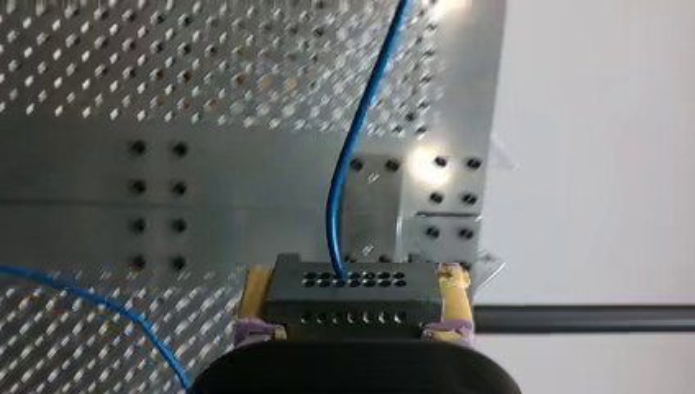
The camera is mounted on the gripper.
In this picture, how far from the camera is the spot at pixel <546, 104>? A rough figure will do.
About 17 inches
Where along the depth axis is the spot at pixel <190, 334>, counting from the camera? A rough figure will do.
About 16 inches
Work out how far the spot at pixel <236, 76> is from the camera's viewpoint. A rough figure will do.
About 15 inches
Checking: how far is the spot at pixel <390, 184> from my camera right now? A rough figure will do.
About 16 inches
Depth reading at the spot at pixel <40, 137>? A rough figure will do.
About 15 inches
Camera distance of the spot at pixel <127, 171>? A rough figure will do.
About 15 inches
